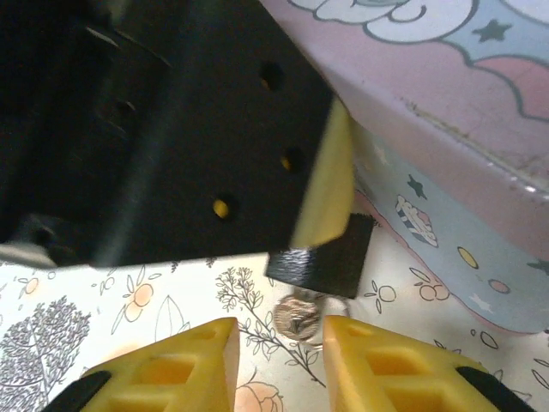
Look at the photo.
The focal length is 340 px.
Measured from the camera, the farther of the surface at (211, 231) and the surface at (531, 355) is the surface at (531, 355).
The picture puts the surface at (260, 262) at a depth of 14cm.
The camera's distance to the shut cartoon tin @ (446, 129) comes out to 5cm.
Between the surface at (377, 201) and the surface at (342, 351), the nearer to the camera turns out to be the surface at (342, 351).
The estimated distance from the shut cartoon tin @ (446, 129) to the surface at (342, 351) is 5cm.
The distance between the lens and the surface at (310, 69) is 7cm.
